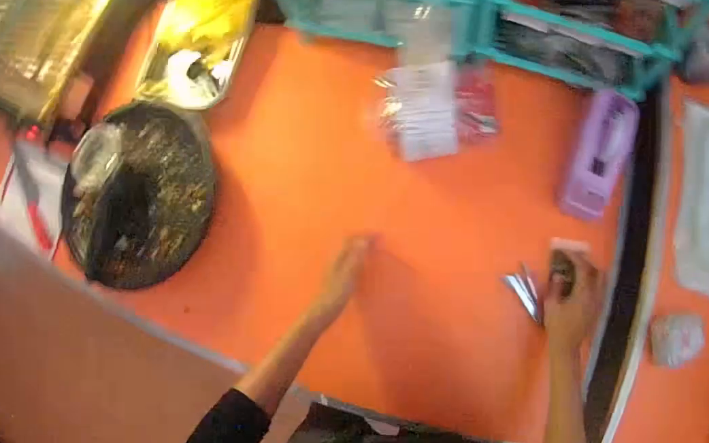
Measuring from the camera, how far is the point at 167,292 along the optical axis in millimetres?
644

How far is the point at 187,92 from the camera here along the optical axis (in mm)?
685

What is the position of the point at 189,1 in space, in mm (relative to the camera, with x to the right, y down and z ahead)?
(-340, -451, 726)

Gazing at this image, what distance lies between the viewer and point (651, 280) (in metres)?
0.471

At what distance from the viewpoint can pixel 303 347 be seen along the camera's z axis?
46.6cm

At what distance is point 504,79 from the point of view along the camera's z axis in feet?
2.008

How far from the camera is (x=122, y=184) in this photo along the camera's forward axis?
646 mm

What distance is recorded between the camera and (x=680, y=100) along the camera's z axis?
48.4 centimetres

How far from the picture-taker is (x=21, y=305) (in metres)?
0.781

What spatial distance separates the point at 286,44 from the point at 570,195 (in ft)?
1.978

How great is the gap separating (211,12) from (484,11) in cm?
52.6

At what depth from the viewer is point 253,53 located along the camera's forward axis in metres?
0.786

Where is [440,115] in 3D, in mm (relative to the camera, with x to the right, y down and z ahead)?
(121, -147, 564)

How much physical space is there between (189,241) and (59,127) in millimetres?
384

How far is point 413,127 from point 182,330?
1.626ft

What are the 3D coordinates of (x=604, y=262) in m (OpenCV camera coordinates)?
(0.389, 0.071, 0.566)
